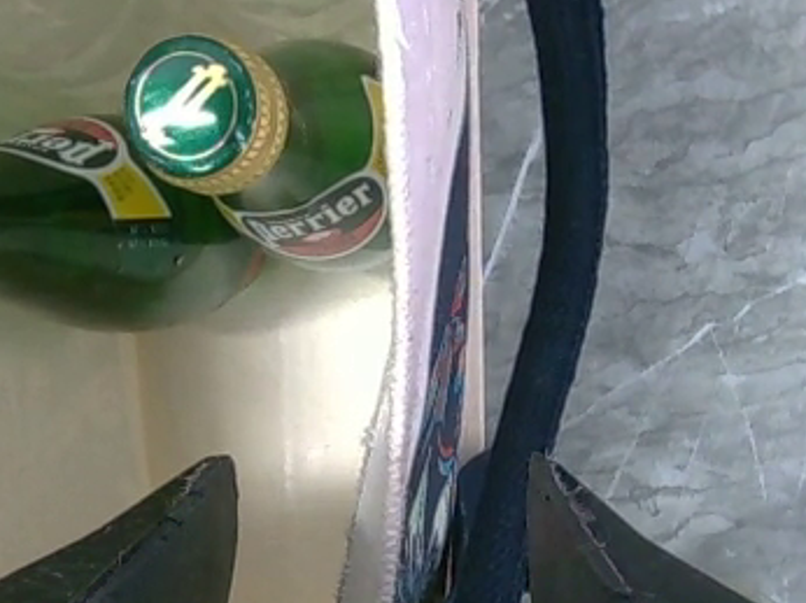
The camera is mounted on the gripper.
<question>What's the distance between the green cap located at [208, 105] and the Perrier bottle located at [47, 215], in cm?</question>
<answer>7.6</answer>
<question>Set the gripper width for the green cap located at [208, 105]: how wide is it, in cm?</question>
<answer>2.9</answer>
<question>Is it the Perrier bottle located at [47, 215] or the green cap located at [208, 105] that's closer to the camera?</question>
<answer>green cap</answer>
